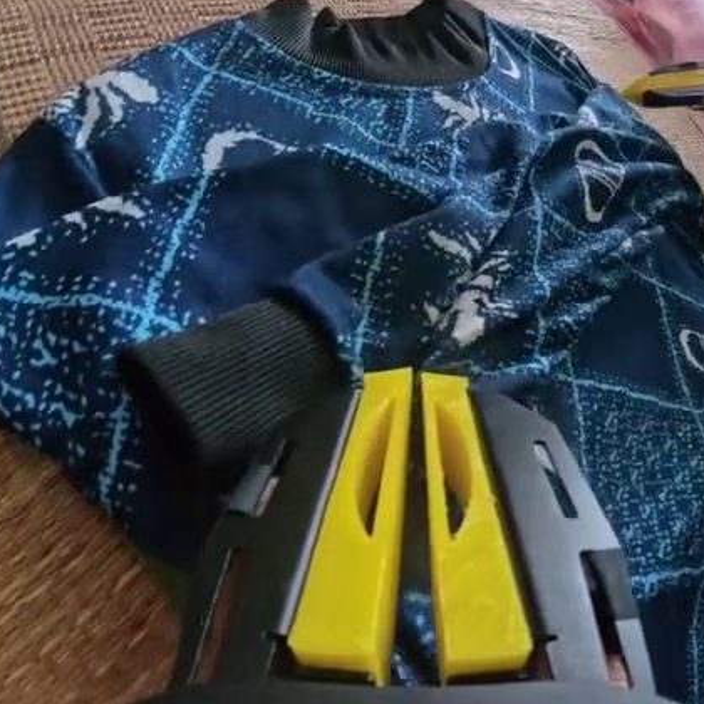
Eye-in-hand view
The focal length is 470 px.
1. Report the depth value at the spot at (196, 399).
17.5cm
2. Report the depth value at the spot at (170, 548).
16.9cm
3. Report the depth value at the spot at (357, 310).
22.9cm
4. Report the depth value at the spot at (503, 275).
29.8cm
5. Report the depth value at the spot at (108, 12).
26.1cm
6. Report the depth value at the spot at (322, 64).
31.4cm
